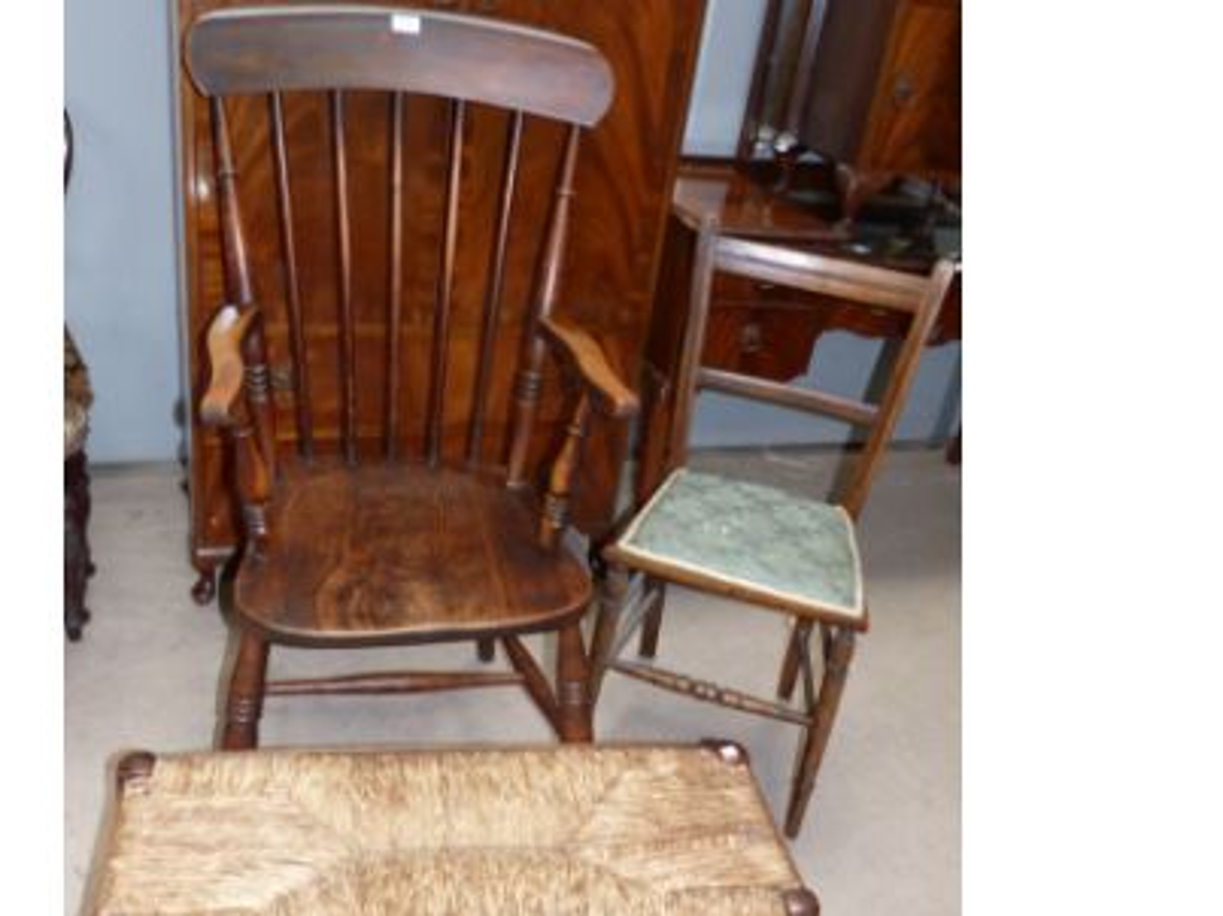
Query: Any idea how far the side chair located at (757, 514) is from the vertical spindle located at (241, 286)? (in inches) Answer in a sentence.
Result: A string stretched from the side chair located at (757, 514) to the vertical spindle located at (241, 286) would measure 32.6 inches.
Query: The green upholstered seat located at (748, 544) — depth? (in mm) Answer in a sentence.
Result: From the lens, the green upholstered seat located at (748, 544) is about 2237 millimeters away.
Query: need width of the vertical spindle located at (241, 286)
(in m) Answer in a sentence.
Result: The vertical spindle located at (241, 286) is roughly 0.038 meters across.
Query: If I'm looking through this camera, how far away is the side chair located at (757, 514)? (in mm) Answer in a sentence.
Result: The side chair located at (757, 514) appears at a camera distance of 2312 millimeters.
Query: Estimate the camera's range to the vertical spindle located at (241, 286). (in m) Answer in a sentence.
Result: The range from the camera to the vertical spindle located at (241, 286) is 2.095 meters.
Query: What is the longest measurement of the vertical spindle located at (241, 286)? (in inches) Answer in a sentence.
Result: Measured along its longest side, the vertical spindle located at (241, 286) is about 20.1 inches.
